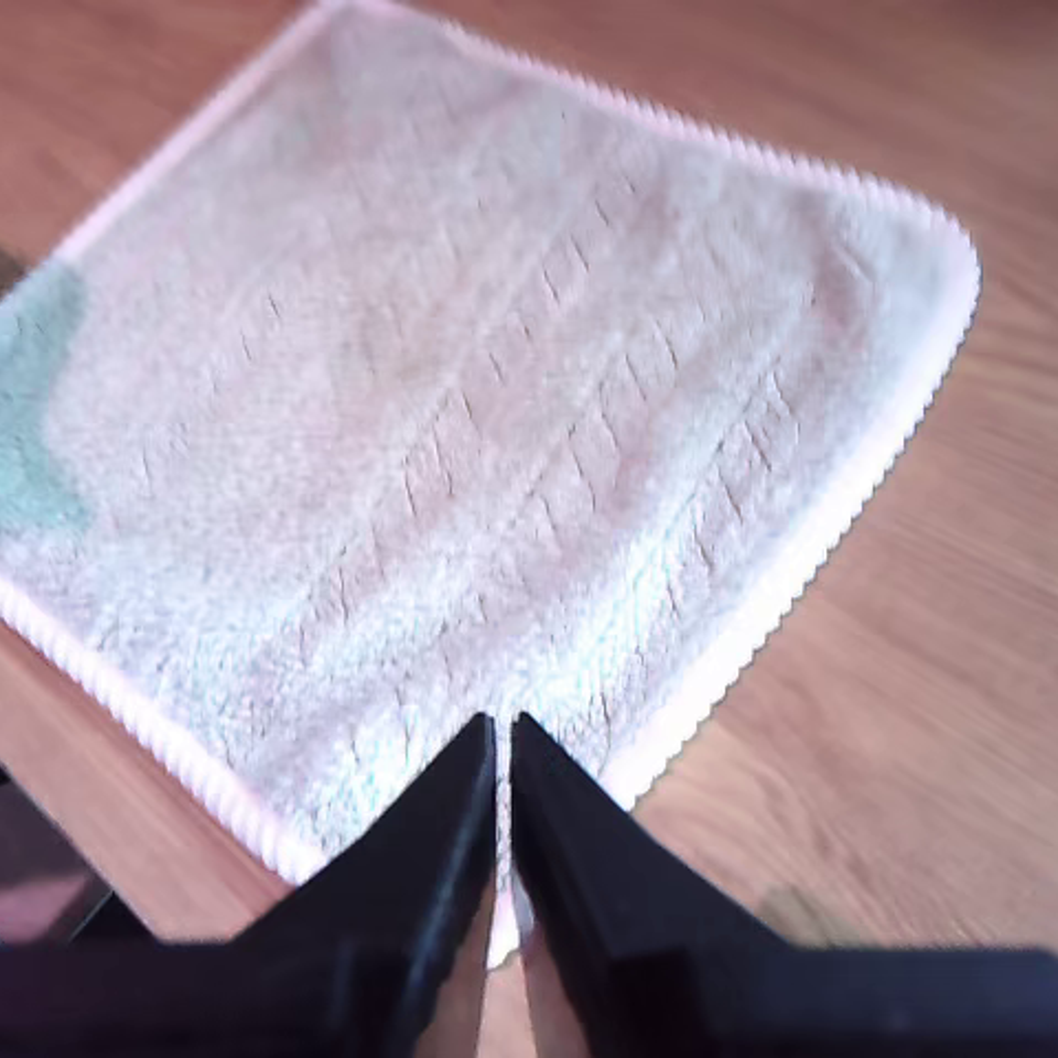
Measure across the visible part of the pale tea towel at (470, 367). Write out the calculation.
Actual span ≈ 27.1 cm
Edge pixels: (139, 739), (689, 122)
Apparent span = √((689 − 139)² + (739 − 122)²) = 827 px
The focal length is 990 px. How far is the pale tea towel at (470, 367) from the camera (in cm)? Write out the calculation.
Distance = focal length × actual span / apparent span = 990 × 27.1 / 827 = 32.4 cm
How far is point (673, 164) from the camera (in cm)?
34.4
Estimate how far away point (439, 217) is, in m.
0.35
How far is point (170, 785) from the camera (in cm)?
26.9
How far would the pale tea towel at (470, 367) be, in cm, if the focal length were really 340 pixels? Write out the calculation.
Distance = focal length × actual span / apparent span = 340 × 27.1 / 827 = 11.1 cm
